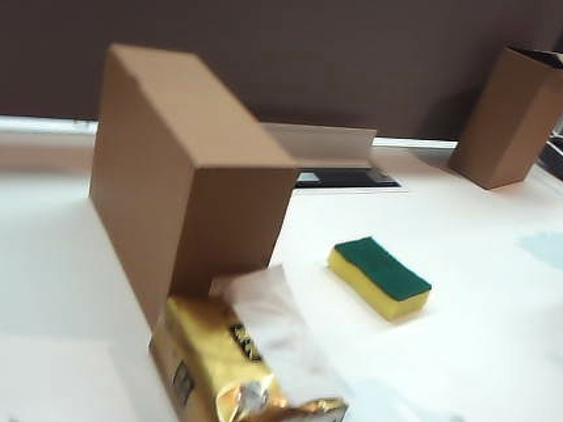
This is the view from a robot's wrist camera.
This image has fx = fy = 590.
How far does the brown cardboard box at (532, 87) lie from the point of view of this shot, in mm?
approx. 1011 millimetres

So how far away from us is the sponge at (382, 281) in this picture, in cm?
approx. 65.3 centimetres

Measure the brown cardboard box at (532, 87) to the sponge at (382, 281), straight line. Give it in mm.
approx. 551 millimetres

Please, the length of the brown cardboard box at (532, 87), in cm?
approx. 25.3 centimetres

